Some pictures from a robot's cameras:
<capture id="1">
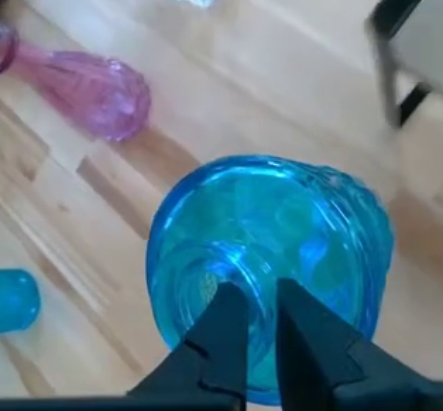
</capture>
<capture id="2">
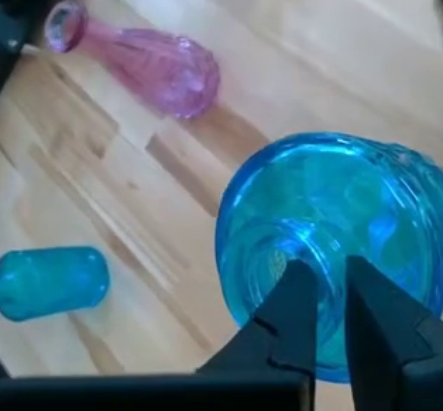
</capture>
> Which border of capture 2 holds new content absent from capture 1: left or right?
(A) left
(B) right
(A) left
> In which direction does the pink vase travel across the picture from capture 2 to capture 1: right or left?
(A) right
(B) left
(B) left
